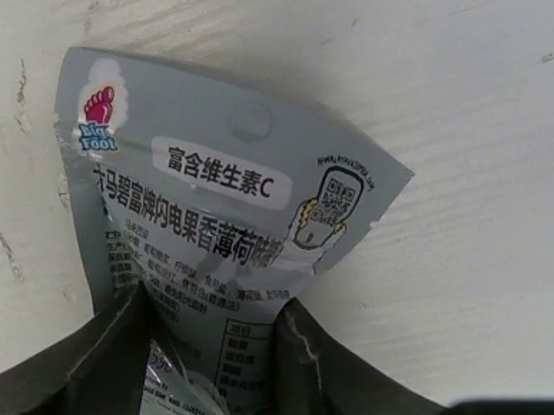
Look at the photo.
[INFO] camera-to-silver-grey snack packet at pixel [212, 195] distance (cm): 11.3
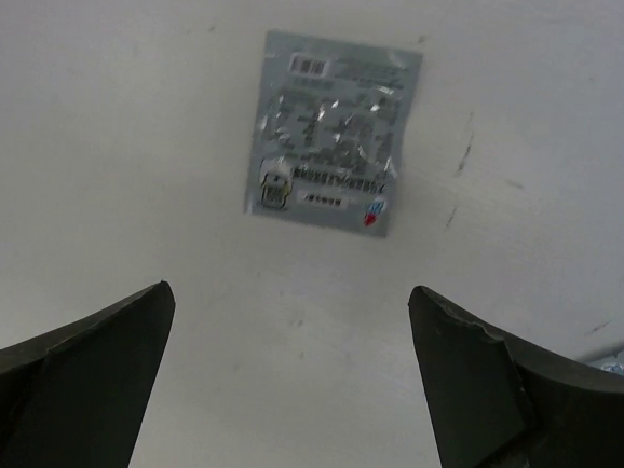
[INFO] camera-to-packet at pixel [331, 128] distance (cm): 24.7
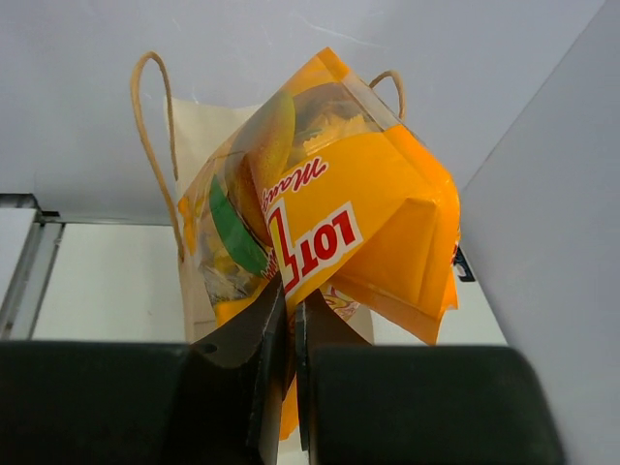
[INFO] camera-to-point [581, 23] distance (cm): 49.7
